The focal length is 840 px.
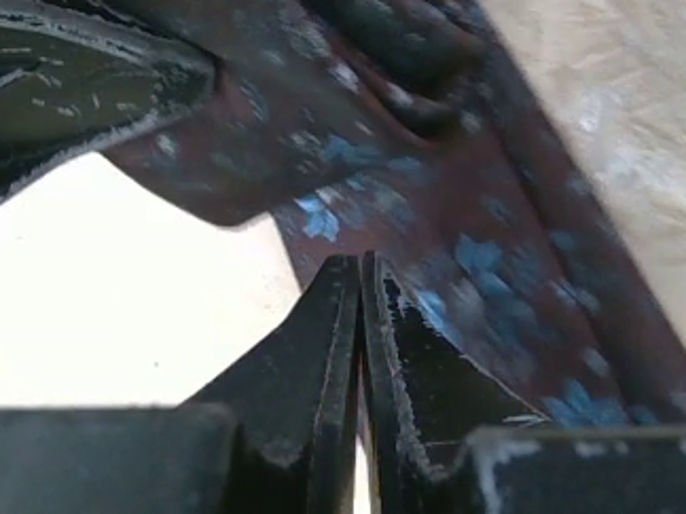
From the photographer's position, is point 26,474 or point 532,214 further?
point 532,214

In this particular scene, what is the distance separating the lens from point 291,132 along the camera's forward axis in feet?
0.472

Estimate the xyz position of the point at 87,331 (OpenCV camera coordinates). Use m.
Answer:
(-0.077, 0.022, 0.258)

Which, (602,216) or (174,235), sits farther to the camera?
(174,235)

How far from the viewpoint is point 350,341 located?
0.103m

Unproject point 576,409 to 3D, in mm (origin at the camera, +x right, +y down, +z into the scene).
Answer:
(46, 30, 165)

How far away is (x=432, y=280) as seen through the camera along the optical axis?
0.579 ft

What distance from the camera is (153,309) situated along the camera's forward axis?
0.788 ft

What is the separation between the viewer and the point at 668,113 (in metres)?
0.155

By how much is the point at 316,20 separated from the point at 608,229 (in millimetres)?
76

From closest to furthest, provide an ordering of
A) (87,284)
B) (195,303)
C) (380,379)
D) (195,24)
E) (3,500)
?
1. (3,500)
2. (380,379)
3. (195,24)
4. (195,303)
5. (87,284)

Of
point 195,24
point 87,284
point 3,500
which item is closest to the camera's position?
point 3,500

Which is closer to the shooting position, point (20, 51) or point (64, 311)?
point (20, 51)

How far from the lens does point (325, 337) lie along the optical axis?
10.5 cm

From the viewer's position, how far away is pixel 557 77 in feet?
0.541

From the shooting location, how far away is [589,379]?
0.537 ft

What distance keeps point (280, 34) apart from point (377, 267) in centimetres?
4.3

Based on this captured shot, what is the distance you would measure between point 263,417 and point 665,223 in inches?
4.21

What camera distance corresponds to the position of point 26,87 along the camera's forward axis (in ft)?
0.391

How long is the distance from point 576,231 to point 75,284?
0.159 metres

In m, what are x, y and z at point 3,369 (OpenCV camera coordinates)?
(-0.113, 0.037, 0.284)

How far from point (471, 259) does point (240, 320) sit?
0.076 meters
